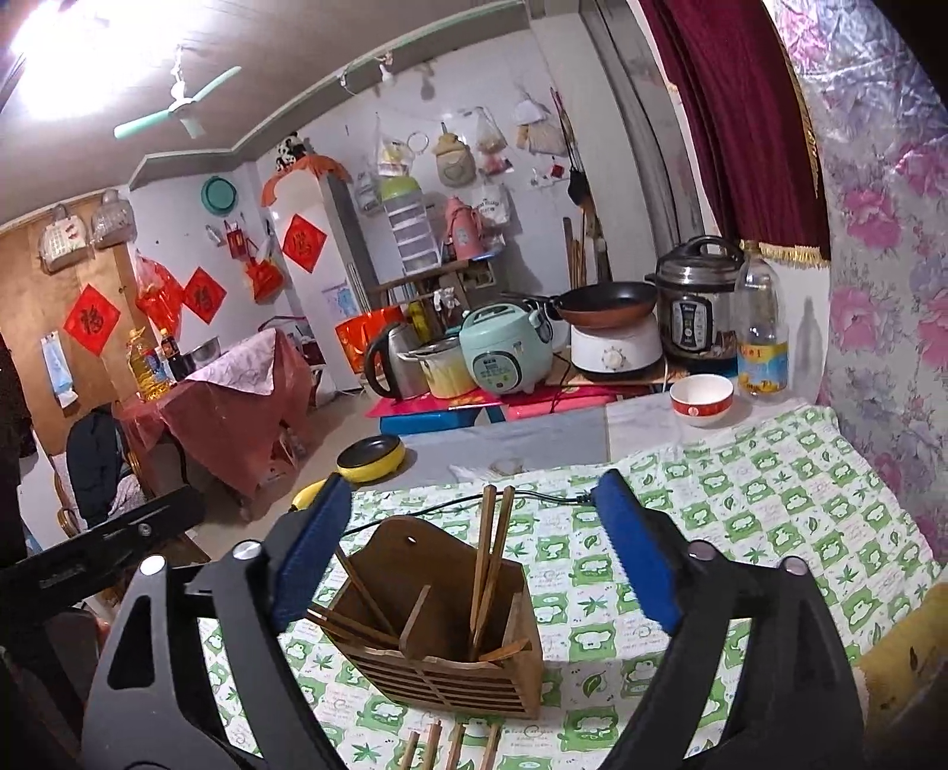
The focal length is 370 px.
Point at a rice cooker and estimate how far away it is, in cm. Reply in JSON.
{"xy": [505, 340], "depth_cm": 82.1}
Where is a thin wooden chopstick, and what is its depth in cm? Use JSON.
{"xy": [390, 629], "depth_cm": 25.0}
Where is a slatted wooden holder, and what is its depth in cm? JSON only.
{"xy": [416, 570], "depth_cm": 23.4}
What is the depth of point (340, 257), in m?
2.209
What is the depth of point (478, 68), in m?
1.728
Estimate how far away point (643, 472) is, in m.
0.474
